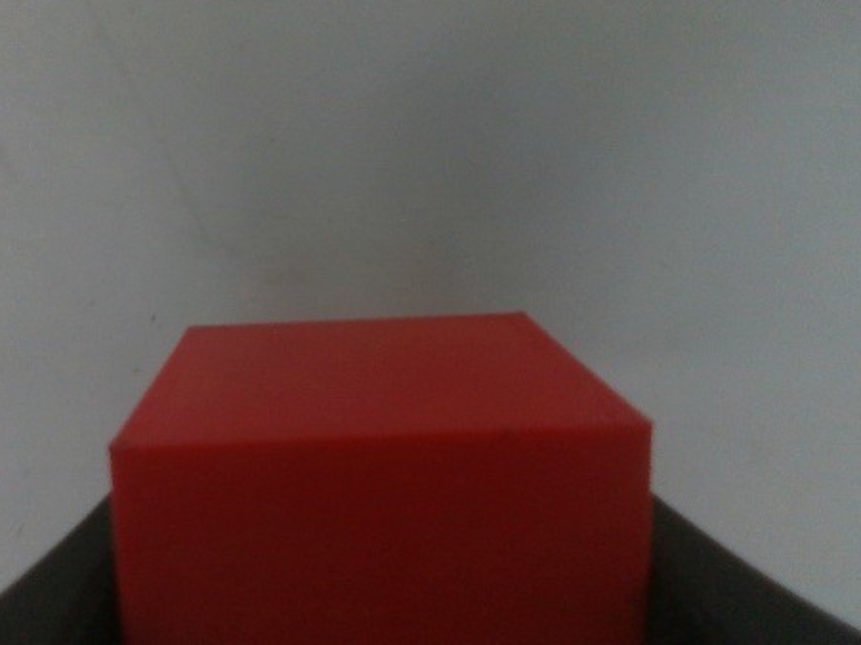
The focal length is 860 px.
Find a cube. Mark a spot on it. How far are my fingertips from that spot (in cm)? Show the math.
Where the fingertips would meet: at (371, 527), depth ~ 11.9 cm
Cube: at (378, 474), depth ~ 8.8 cm
Forward = object depth - fingertip depth = 8.8 - 11.9 = -3.1 cm
Right of the fingertips ~ 0.0 cm
Down from the fingertips ~ -1.3 cm
Straight-line distance = sqrt(forward**2 + right**2 + down**2) = sqrt((-3.1)**2 + 0.0**2 + (-1.3)**2) = 3.4 cm
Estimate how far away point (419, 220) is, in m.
0.168
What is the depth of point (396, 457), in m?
0.088
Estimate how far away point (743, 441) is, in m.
0.181
